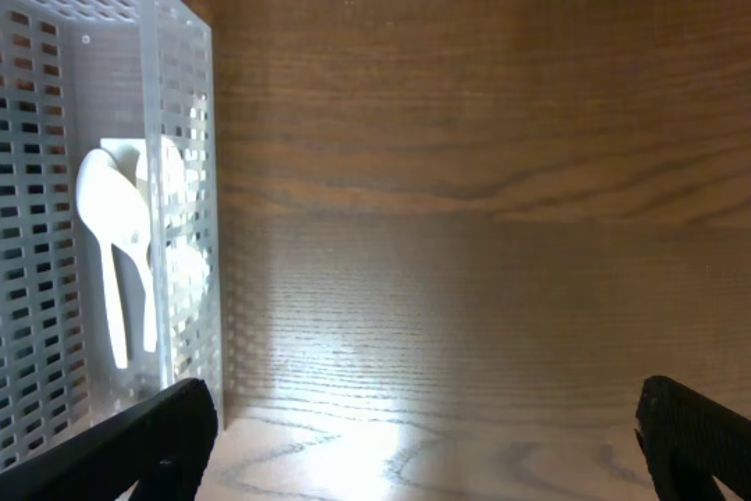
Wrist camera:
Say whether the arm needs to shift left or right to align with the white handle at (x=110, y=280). My answer: left.
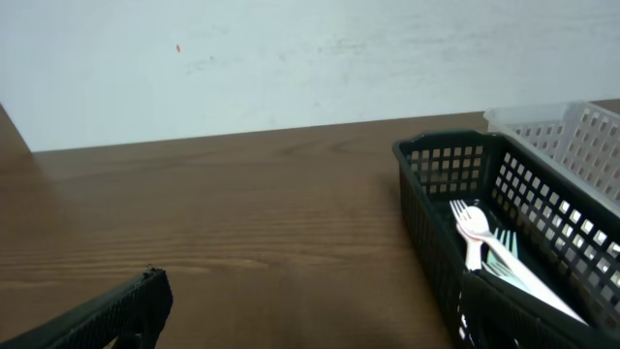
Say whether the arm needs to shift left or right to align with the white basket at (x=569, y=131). My answer: right.
